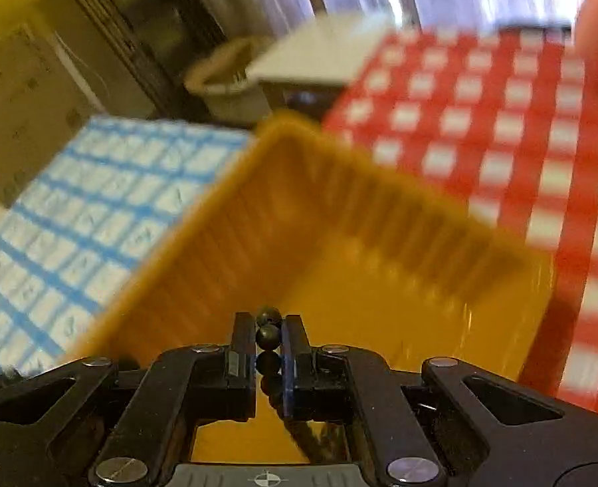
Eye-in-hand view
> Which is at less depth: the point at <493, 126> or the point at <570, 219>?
the point at <570, 219>
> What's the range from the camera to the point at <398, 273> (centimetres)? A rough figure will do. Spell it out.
thirty-three centimetres
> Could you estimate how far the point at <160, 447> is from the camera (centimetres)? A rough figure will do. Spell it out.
six centimetres
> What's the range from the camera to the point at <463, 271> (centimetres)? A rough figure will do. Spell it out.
thirty centimetres
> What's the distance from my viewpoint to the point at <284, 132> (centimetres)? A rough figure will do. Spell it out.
thirty-two centimetres
